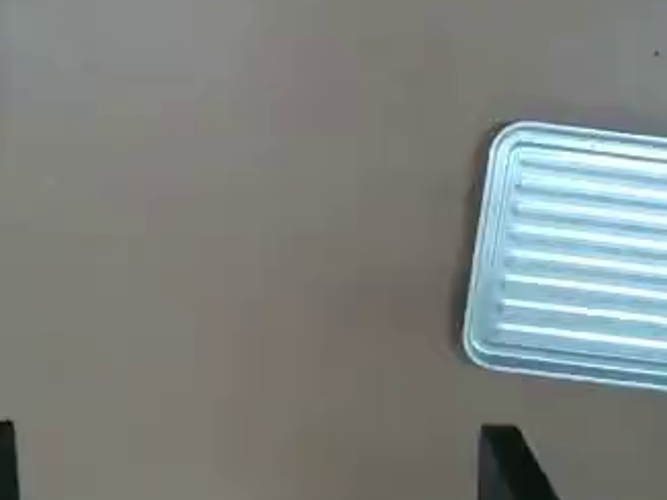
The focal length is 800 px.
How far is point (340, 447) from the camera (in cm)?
65.5
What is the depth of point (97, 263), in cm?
64.1
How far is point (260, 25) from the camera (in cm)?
61.8
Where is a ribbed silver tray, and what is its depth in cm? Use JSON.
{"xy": [641, 259], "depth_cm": 63.1}
